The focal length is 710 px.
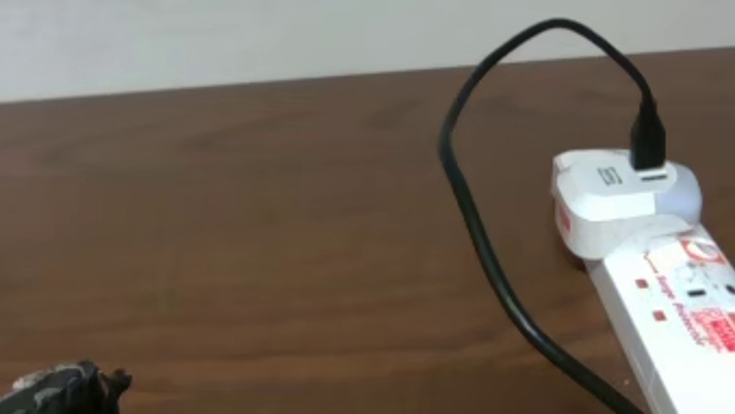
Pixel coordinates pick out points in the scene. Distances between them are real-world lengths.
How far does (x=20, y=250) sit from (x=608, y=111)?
1.316 feet

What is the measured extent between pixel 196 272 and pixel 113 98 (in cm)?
28.4

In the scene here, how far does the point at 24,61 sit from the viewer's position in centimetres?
61.0

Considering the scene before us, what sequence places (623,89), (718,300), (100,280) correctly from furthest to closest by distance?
1. (623,89)
2. (100,280)
3. (718,300)

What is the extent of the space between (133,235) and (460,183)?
0.661 ft

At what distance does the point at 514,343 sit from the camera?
1.072 ft

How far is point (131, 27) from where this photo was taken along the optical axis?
0.594 m

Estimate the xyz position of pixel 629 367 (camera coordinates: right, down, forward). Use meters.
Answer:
(0.117, 0.071, 0.305)

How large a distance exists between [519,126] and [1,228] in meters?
0.348

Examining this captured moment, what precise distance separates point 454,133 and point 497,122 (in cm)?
3.4

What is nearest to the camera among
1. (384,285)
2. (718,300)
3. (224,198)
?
(718,300)

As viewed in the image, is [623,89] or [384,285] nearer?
[384,285]

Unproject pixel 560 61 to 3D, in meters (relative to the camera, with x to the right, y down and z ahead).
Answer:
(0.170, -0.127, 0.596)

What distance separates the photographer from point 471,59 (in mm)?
610

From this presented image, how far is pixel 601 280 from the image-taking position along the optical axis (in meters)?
0.338

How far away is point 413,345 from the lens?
0.335m

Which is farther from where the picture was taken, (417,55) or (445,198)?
(417,55)

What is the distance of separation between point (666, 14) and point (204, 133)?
0.403 meters

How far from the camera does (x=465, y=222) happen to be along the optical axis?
1.350 ft

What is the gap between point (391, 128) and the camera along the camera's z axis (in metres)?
0.526

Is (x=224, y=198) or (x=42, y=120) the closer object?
(x=224, y=198)

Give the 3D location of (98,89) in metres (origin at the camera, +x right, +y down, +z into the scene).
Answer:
(-0.226, -0.101, 0.625)

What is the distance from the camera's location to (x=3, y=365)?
36.5cm
